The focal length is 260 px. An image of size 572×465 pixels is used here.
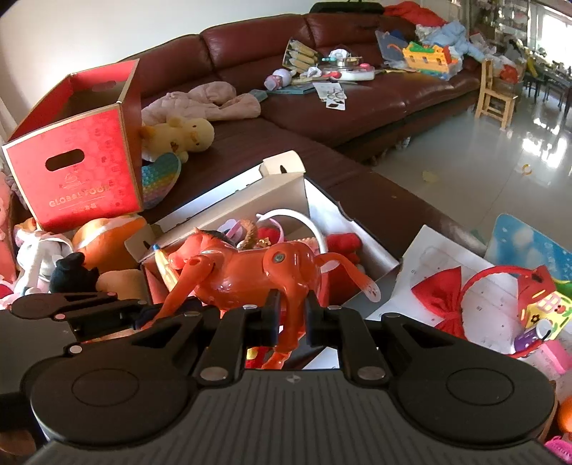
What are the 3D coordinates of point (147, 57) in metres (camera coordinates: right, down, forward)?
(-0.733, -0.870, 0.971)

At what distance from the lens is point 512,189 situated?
125.1 cm

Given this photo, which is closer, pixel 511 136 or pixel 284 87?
pixel 284 87

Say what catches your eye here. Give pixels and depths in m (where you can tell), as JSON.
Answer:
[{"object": "small toy house", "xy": [542, 304]}, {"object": "red bow headband", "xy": [443, 294], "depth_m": 0.353}, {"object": "red cardboard box", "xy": [82, 161], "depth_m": 0.355}, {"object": "cluttered brown sofa", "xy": [321, 118], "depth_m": 1.003}, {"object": "horse", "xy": [250, 268], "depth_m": 0.156}]

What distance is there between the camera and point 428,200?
1.237 metres

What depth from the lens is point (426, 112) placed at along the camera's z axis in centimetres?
142.5

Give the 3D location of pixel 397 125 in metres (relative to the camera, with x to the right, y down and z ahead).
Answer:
(0.562, -0.581, 1.299)

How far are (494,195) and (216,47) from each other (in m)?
1.767

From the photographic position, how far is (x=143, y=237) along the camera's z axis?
1.562ft

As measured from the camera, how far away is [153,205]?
657mm

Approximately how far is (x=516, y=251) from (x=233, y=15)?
174.6 cm

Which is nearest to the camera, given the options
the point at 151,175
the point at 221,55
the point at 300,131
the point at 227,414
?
the point at 227,414

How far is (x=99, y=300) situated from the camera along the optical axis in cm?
15.1

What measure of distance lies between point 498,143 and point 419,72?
89.9 cm

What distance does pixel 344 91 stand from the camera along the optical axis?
113.5 cm

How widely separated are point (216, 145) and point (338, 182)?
469 mm

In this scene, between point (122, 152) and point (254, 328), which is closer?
point (254, 328)

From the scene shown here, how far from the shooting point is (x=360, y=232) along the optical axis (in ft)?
1.195
